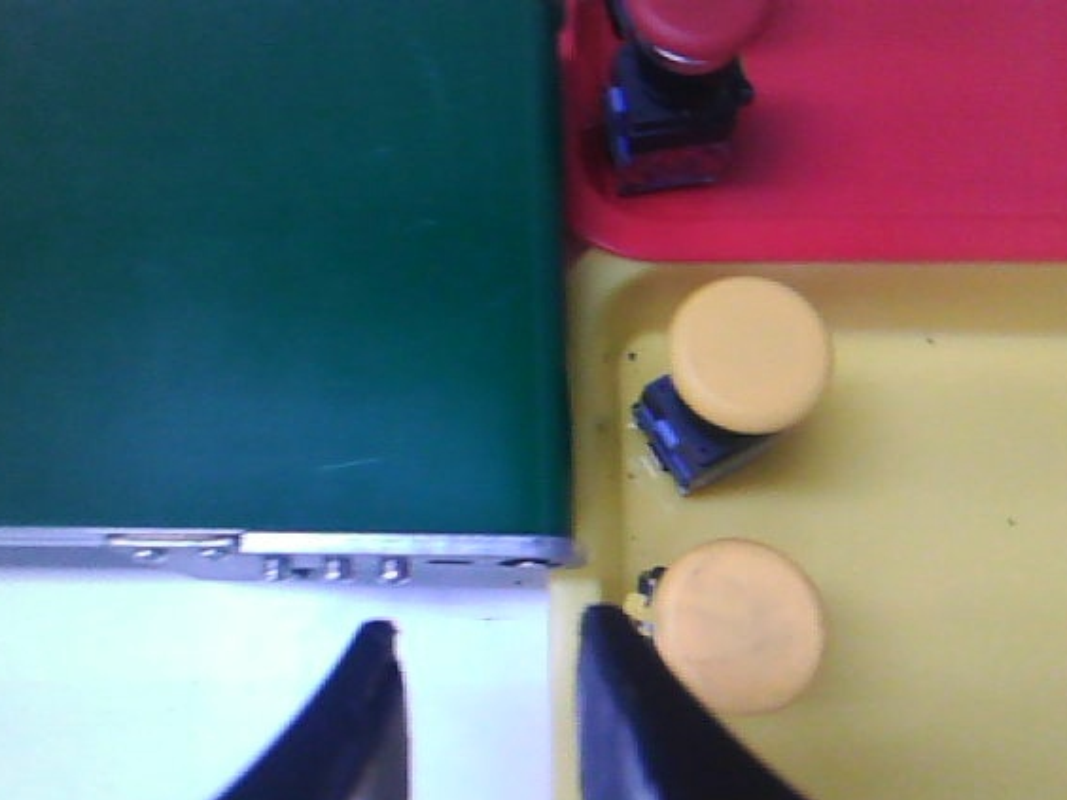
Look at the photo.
If the frame stays fixed, which way must the picture move to put the yellow button at (x=748, y=339) in the centre, right or left? Left.
If the robot grabbed at the view's centre and missed the yellow button at (x=748, y=339), which way should the next attempt move, left or right? Right.
Assuming grippers parked at each side edge of the image and the closer one picks things up, will the left gripper pick up the yellow tray at (x=929, y=496)? No.
If you stood in front of the camera looking at it, would the red tray at (x=916, y=131) be on your left? Yes.
